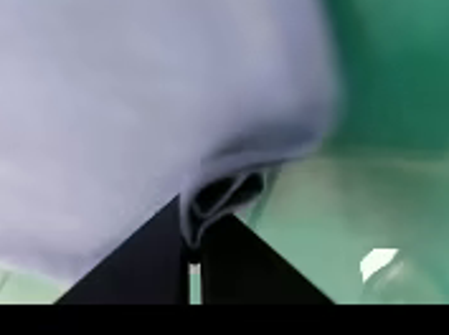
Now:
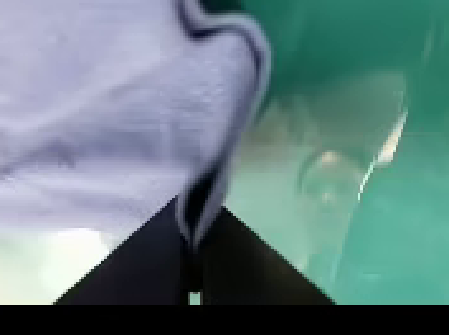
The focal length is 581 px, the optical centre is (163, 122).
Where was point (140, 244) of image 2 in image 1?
on the gripper
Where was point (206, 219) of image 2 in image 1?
on the gripper
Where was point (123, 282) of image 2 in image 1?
on the gripper
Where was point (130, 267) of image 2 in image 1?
on the gripper
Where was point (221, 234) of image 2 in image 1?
on the gripper
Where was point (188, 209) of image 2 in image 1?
on the gripper
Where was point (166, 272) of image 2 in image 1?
on the gripper
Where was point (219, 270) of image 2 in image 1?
on the gripper
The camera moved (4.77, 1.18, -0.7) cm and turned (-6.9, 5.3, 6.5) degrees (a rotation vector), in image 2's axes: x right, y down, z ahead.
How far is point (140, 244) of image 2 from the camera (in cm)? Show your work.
In image 1: it moves with the camera, so can't triangulate
Estimated depth ≈ 12.9 cm
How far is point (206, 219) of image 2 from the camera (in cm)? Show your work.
In image 1: it moves with the camera, so can't triangulate
Estimated depth ≈ 14.4 cm
